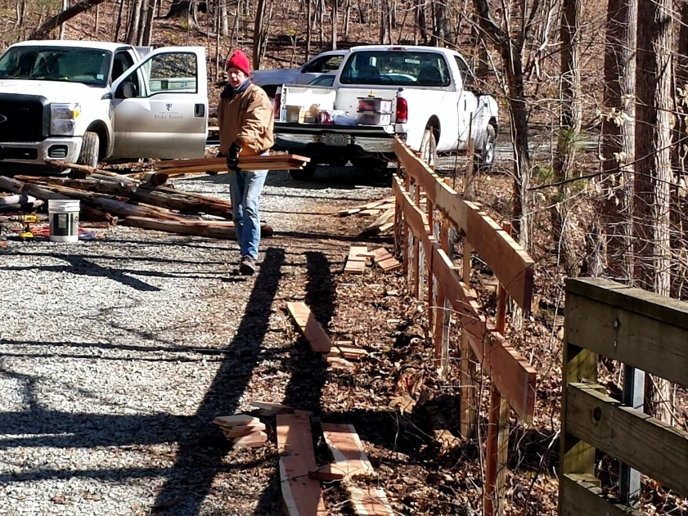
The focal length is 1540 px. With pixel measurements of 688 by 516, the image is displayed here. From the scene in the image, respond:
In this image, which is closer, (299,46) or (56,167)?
(56,167)

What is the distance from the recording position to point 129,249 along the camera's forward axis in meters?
15.8

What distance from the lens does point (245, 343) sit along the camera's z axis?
11.2 metres

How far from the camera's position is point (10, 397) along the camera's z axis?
9.39 meters

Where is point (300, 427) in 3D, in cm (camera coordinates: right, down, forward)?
(-24, 92, 843)

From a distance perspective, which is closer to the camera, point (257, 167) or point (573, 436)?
point (573, 436)

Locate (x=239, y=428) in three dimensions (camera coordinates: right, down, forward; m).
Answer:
(-0.58, 0.94, 8.53)

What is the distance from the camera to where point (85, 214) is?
693 inches

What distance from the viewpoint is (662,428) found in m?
4.34

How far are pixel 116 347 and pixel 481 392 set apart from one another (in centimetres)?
349

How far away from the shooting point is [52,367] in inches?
403

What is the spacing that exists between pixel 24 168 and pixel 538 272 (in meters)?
8.26

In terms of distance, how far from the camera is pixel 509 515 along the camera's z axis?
21.4 ft

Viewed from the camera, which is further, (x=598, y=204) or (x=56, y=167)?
(x=56, y=167)

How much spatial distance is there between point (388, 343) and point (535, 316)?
394 centimetres

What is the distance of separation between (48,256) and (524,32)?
501cm

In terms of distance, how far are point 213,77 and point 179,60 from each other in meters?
12.3

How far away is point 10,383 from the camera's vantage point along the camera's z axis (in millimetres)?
9770

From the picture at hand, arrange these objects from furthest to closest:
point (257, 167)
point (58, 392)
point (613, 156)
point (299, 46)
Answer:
point (299, 46), point (257, 167), point (613, 156), point (58, 392)

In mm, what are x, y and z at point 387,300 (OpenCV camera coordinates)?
(350, 356, 13143)

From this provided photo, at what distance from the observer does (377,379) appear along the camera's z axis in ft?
32.7

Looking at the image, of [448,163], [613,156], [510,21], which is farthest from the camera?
[448,163]

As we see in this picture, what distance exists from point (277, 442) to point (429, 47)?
568 inches
